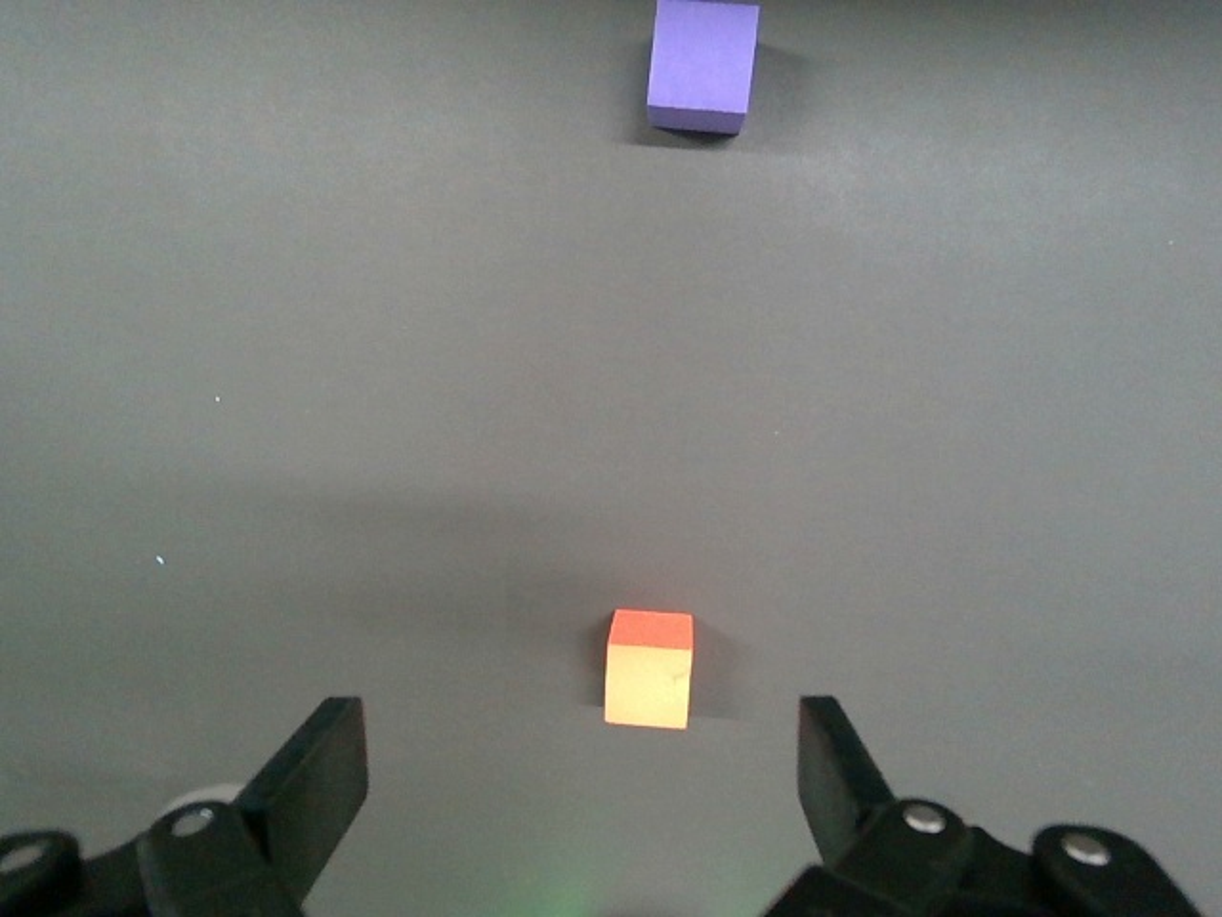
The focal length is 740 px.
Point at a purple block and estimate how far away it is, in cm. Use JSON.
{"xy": [701, 62], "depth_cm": 43.7}
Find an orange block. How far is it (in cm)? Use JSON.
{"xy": [652, 640], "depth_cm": 53.2}
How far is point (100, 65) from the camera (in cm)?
52.9
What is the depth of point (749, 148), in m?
0.500
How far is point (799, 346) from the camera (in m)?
0.524
